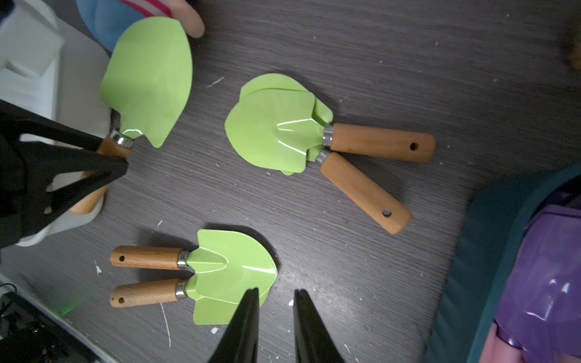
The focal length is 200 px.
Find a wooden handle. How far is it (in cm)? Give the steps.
Location: (360, 188)
Edges: (356, 203), (374, 182)
Size in the image = √((374 − 356)² + (203 − 182)²) = 28 px
True size ≈ 2.2 cm
Depth = focal length × true size ÷ size in the image = 200 × 2.2 ÷ 28 = 15.7 cm
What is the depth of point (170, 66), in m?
0.16
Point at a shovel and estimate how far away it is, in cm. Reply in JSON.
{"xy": [146, 85], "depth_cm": 17.3}
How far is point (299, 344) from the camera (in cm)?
7.2
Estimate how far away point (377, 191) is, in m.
0.16
